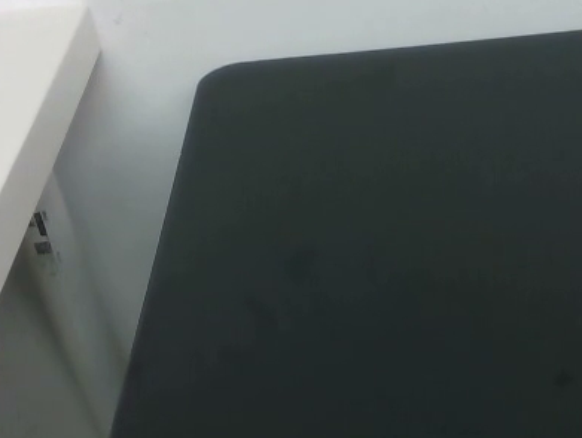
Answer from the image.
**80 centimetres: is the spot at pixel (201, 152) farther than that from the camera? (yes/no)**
no

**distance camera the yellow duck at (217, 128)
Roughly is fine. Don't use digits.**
not in this picture

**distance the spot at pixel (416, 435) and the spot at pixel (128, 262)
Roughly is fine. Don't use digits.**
forty-seven centimetres

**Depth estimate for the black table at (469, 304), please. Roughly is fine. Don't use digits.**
forty-five centimetres

